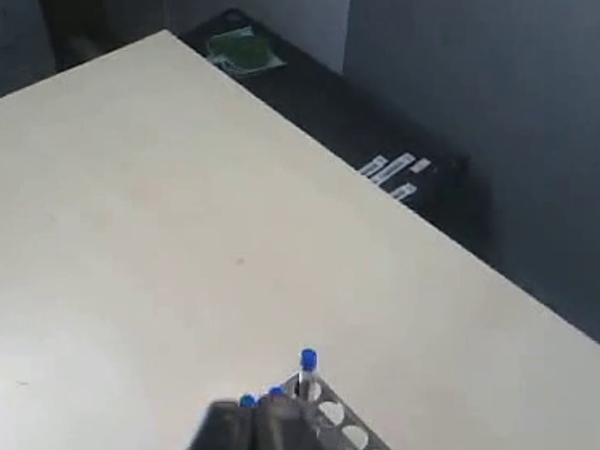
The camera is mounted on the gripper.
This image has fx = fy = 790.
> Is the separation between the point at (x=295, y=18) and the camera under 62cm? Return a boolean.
false
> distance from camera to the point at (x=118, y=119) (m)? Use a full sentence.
Looking through the camera, the point at (x=118, y=119) is about 0.992m away.
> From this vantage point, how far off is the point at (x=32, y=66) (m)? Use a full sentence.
From where the picture was taken, the point at (x=32, y=66) is about 1.718m away.
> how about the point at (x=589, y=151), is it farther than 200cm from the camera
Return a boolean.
false
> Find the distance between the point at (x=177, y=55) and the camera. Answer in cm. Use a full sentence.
The distance between the lens and the point at (x=177, y=55) is 109.7cm.
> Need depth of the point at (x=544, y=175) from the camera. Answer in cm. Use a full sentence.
Seen from the camera, the point at (x=544, y=175) lies at a depth of 115.8cm.
